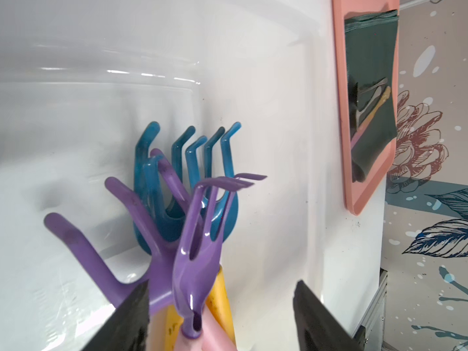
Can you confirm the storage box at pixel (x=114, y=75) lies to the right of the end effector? No.
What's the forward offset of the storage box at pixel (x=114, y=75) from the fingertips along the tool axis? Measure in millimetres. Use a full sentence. The axial distance from the jaws to the storage box at pixel (x=114, y=75) is 87 mm.
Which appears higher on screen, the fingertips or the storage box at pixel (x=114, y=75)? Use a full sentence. The storage box at pixel (x=114, y=75) is higher in the image.
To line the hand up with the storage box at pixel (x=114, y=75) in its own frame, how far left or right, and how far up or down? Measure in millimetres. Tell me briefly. Shift 68 mm left and 73 mm up.
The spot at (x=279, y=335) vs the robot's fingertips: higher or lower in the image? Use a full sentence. The spot at (x=279, y=335) is lower in the image.
